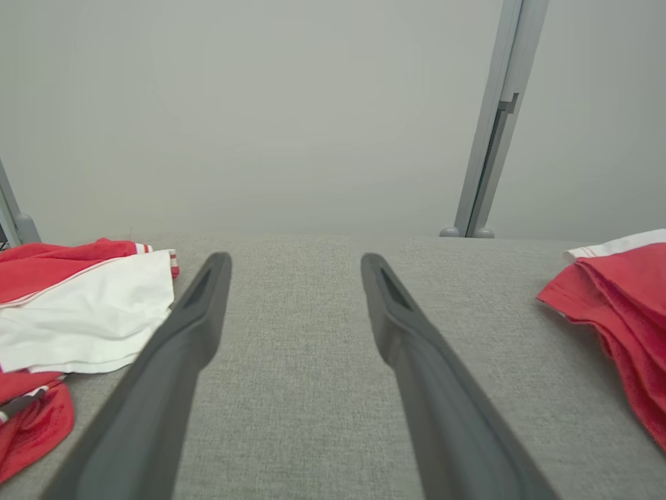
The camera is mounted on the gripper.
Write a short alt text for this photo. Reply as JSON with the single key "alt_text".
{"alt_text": "View between two gripper fingers over a flat surface with folded fabric on either side"}
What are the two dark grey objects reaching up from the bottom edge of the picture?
Gripper fingers
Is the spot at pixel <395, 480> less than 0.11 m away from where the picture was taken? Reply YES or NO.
NO.
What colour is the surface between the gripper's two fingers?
The surface between the fingers is grey.
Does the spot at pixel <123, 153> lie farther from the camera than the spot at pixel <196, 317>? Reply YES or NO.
YES.
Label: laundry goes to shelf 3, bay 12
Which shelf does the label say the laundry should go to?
The laundry should go to shelf 3.
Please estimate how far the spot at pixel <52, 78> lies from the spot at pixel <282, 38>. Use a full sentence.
The spot at pixel <52, 78> and the spot at pixel <282, 38> are 0.437 m apart.
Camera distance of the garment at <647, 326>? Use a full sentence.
As far as I can tell, the garment at <647, 326> is 0.204 m from the camera.
